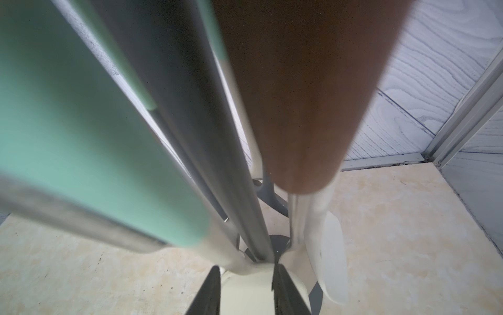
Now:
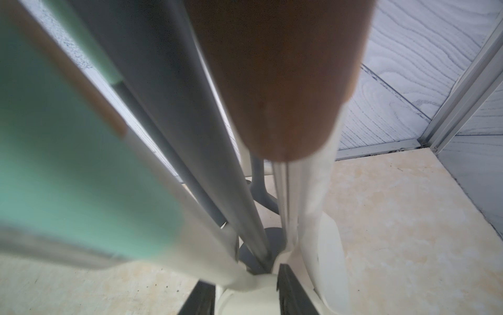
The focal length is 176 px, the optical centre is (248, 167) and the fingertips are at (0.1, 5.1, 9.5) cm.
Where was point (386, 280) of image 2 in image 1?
[386, 292]
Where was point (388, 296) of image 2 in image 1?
[388, 308]
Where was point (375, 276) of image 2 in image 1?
[376, 287]
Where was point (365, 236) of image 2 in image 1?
[366, 248]
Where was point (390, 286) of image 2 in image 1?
[390, 298]
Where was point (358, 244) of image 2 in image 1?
[360, 255]
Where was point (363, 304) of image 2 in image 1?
[362, 313]
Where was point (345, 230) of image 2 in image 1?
[347, 241]
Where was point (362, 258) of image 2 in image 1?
[363, 269]
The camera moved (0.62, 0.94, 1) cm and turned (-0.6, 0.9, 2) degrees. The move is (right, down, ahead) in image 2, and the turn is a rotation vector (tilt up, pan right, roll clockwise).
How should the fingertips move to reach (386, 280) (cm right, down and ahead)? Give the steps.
Match in image 1: (386, 292)
Lens distortion: small
Corrected for the turn = (386, 292) rotated by (0.6, -0.9, -2) degrees = (385, 283)
Disparity in y = 283 - 280 = 3 px, too small to triangulate
Depth: about 24.6 cm
Right of the camera: about 19.3 cm
Down from the camera: about 14.7 cm
From the fingertips = (right, down, depth) - fingertips = (19.3, 14.7, 24.6) - (0.1, 5.1, 9.5) = (19.2, 9.6, 15.1) cm
Would closing now pinch that exact spot? no
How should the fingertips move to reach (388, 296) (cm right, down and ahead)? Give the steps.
Match in image 1: (388, 308)
Lens distortion: small
Corrected for the turn = (388, 308) rotated by (0.6, -0.9, -2) degrees = (387, 298)
Disparity in y = 298 - 296 = 2 px, too small to triangulate
Depth: about 23.6 cm
Right of the camera: about 18.9 cm
Down from the camera: about 16.1 cm
From the fingertips = (right, down, depth) - fingertips = (18.9, 16.1, 23.6) - (0.1, 5.1, 9.5) = (18.8, 11.0, 14.1) cm
Would closing now pinch that exact spot? no
